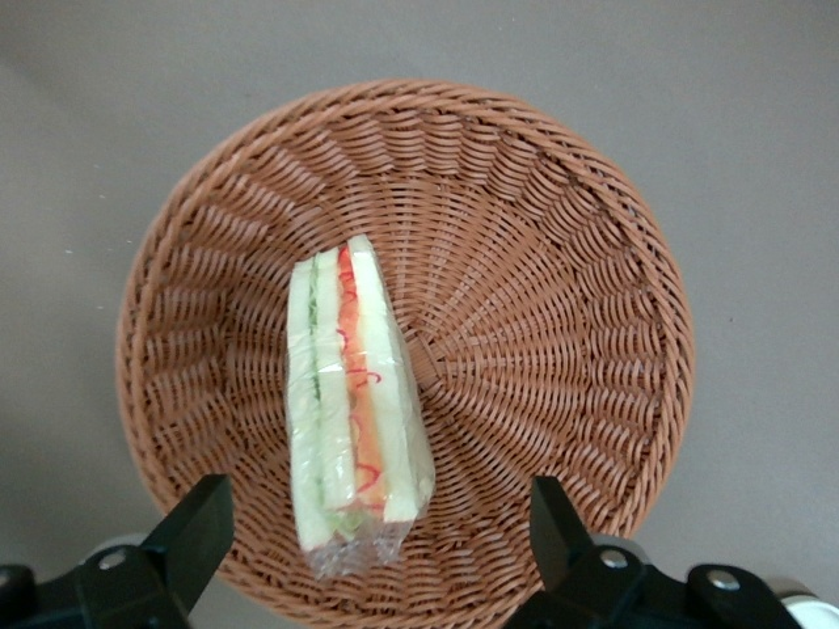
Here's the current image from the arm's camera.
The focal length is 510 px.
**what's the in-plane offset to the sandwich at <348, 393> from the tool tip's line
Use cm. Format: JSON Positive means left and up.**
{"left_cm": 1.9, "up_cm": 1.3}

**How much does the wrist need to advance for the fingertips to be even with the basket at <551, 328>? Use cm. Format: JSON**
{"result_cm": 13.7}

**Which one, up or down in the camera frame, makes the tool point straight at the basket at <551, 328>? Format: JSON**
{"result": "up"}

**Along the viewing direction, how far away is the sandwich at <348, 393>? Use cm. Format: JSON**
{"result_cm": 21.5}

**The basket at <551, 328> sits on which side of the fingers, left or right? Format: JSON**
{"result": "right"}

